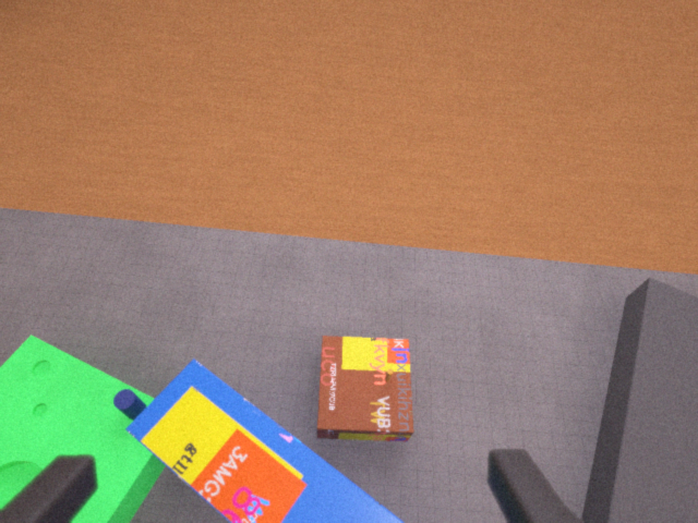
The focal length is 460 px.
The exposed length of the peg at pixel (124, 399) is 27mm.
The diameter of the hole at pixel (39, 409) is 9mm.
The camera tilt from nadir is 34 deg.
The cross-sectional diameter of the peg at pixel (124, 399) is 14mm.
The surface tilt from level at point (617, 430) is 89 deg.
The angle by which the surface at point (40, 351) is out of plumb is 90 deg.
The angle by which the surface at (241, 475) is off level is 0 deg.
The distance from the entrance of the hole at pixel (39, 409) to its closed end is 3mm.
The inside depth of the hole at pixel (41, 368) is 3mm.
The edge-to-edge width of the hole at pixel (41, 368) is 13mm.
